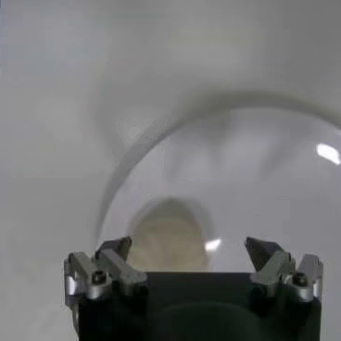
Is the bun located at 169,234 more distant from the camera than 70 centimetres? no
Is the spot at 229,166 more distant from the camera than 40 centimetres? no
Is the spot at 257,299 more distant from the camera than 35 centimetres? no
Is the spot at 244,231 more distant from the camera than 10 centimetres? yes
Is the spot at 294,245 more distant from the camera than 70 centimetres? no
Is the spot at 37,175 more distant from the camera than 10 centimetres? yes
the camera and the spot at 132,294 less than 37 centimetres apart? yes
